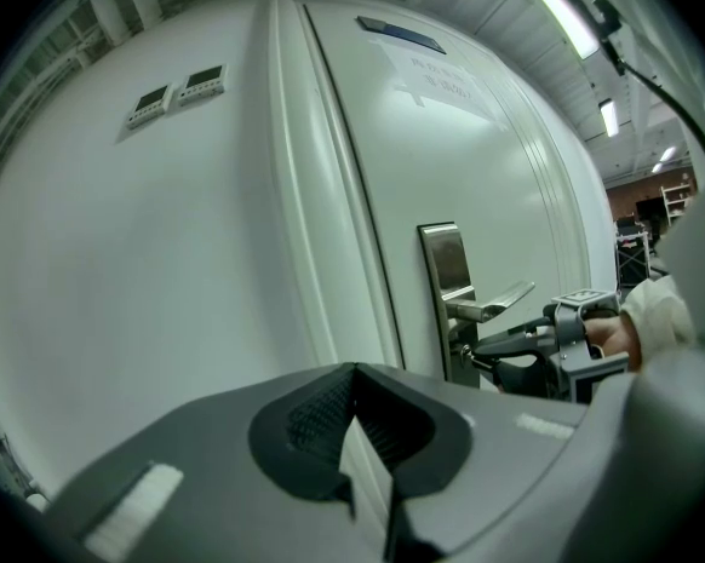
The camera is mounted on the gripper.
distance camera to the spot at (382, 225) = 222 mm
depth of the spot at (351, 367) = 101 mm
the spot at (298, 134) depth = 186 mm
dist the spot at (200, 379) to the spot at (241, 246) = 170 mm
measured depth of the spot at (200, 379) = 170 mm
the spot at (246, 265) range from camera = 188 mm
